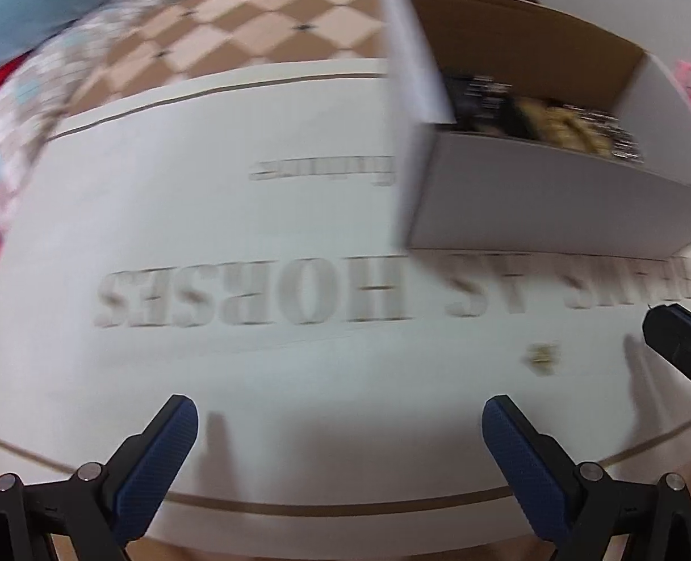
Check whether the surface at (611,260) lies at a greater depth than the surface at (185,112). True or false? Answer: False.
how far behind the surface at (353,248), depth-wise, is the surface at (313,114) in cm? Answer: 3.0
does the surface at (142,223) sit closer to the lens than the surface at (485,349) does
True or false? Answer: False.
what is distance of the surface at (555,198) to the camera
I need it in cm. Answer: 10.5
